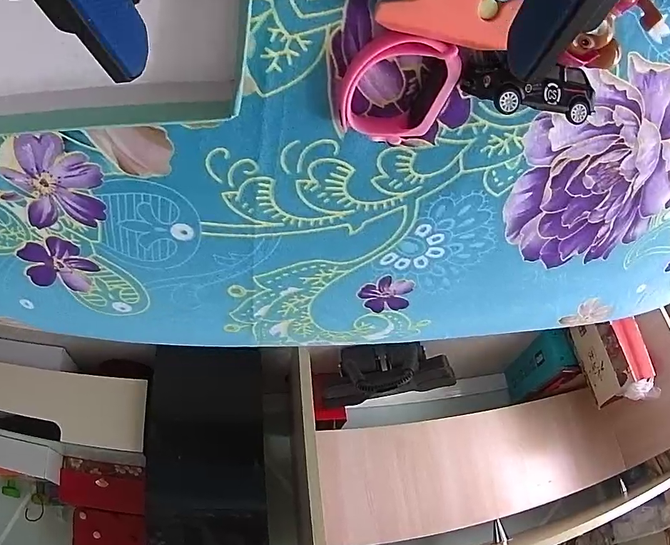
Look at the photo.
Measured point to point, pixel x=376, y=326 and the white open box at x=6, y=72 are 32.2 centimeters apart.
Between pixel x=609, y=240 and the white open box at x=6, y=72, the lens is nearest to the white open box at x=6, y=72.
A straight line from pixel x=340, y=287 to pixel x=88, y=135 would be 19.9 centimeters long.
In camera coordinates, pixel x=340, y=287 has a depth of 31.8 centimeters.
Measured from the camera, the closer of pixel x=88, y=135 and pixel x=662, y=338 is pixel x=88, y=135.
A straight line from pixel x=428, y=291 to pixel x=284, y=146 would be 17.2 centimeters long.
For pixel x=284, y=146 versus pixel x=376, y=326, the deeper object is pixel x=376, y=326.
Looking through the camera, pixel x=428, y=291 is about 33.7 centimeters away.
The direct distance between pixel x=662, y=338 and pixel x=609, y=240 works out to 123.2 centimeters.
